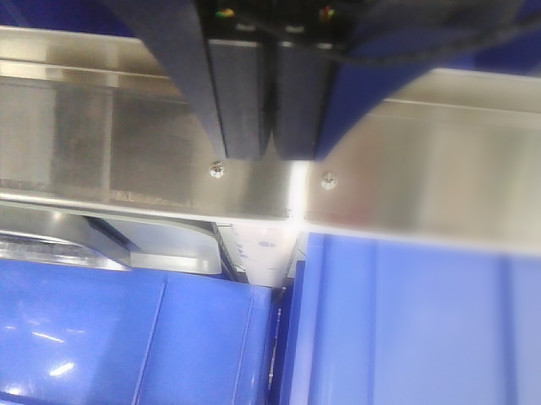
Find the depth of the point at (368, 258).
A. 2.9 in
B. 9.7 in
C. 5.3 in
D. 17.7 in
B. 9.7 in
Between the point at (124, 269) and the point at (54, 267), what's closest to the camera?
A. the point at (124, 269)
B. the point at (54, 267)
A. the point at (124, 269)
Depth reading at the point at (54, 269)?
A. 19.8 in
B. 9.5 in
A. 19.8 in
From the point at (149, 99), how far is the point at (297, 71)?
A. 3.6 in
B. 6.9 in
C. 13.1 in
B. 6.9 in
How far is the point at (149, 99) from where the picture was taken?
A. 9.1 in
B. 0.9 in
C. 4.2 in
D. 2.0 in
A. 9.1 in
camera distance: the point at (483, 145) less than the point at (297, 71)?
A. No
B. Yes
A. No
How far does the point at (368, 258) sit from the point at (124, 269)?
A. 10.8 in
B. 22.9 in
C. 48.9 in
A. 10.8 in
